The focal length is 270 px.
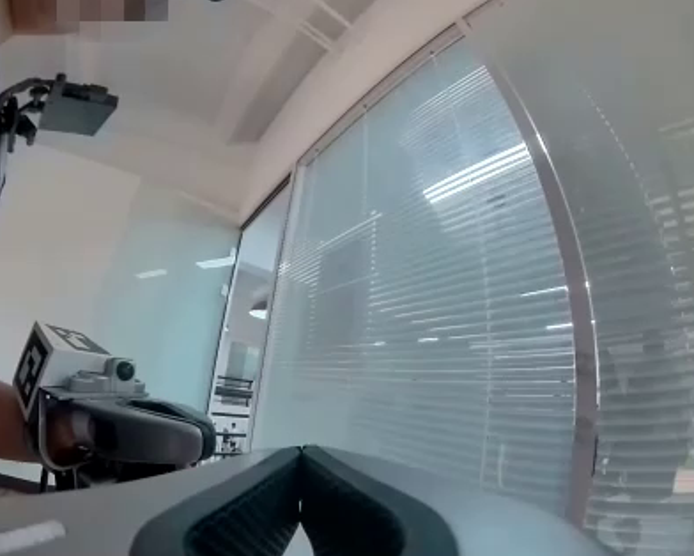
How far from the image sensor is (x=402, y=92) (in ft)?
2.959

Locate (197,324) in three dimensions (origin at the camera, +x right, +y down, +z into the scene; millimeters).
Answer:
(-974, 291, 1560)

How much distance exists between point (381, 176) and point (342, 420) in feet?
2.408

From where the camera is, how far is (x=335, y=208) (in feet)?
3.276

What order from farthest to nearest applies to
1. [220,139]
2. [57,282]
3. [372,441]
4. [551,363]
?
[220,139] → [57,282] → [372,441] → [551,363]

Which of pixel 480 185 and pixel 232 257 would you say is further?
pixel 232 257

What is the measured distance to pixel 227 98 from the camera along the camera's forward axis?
1.875 metres

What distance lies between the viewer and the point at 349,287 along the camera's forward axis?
0.799m

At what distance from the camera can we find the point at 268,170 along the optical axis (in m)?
1.760

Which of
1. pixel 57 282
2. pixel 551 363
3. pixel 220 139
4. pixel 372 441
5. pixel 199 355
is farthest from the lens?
pixel 220 139

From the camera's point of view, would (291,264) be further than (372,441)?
Yes

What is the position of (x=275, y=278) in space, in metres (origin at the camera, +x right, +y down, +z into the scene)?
(-0.314, 0.000, 1.155)

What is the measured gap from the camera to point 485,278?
504mm

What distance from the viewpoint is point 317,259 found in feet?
3.194

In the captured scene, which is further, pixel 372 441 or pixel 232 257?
pixel 232 257

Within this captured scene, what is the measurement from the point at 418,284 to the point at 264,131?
2.367 m

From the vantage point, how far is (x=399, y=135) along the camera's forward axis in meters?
0.844

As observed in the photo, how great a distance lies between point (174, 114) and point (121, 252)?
4.701 feet

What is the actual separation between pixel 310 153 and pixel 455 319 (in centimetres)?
113.2

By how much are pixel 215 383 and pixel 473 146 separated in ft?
5.935

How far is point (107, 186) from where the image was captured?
1286 mm

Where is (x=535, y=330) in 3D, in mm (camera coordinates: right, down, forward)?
(312, 76, 400)

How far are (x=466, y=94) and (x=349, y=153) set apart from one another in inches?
19.40
